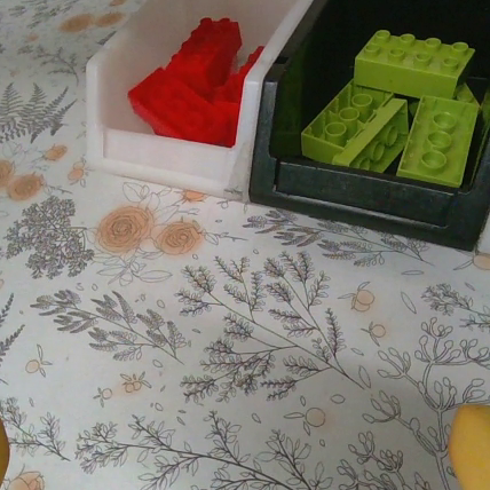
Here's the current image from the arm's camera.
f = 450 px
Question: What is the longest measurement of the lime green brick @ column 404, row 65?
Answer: 2.5 in

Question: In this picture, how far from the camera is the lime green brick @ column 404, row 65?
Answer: 10.6 in

